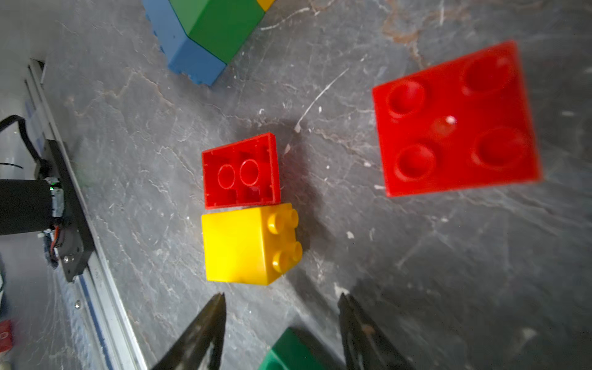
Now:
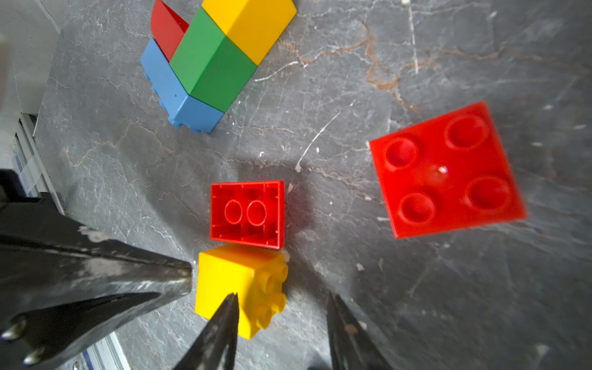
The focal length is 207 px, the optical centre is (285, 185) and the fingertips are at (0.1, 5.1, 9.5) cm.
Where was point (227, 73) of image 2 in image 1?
[230, 15]
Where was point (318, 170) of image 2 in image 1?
[318, 132]
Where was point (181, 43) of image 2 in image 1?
out of view
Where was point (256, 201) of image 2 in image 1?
[249, 160]
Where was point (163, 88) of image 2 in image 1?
[162, 29]
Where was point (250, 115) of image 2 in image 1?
[253, 68]
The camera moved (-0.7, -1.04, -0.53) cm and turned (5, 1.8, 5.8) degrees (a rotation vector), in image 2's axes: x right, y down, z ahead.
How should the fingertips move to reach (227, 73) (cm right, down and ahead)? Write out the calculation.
In image 1: (230, 15)
Lens distortion: small, but non-square pixels can throw off triangulation
Depth by eye ≈ 13.1 cm
Right of the camera ≈ -3.7 cm
Down from the camera ≈ -6.6 cm
From the fingertips = (right, down, depth) - fingertips = (-3.7, -6.6, 13.1) - (0.1, 5.1, 9.5) = (-3.8, -11.7, 3.6) cm
Would the fingertips close on that exact spot? no
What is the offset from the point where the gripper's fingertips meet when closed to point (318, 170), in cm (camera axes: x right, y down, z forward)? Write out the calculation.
In image 1: (318, 132)
Lens distortion: small, but non-square pixels can throw off triangulation
Depth by eye ≈ 11.8 cm
Right of the camera = (x - centre x) * depth / focal length = (318 - 285) * 11.8 / 207 = 1.9 cm
Down from the camera = (y - centre y) * depth / focal length = (170 - 185) * 11.8 / 207 = -0.9 cm
From the fingertips = (right, down, depth) - fingertips = (1.9, -0.9, 11.8) - (0.1, 5.1, 9.5) = (1.8, -6.0, 2.3) cm
Would the fingertips close on that exact spot? no
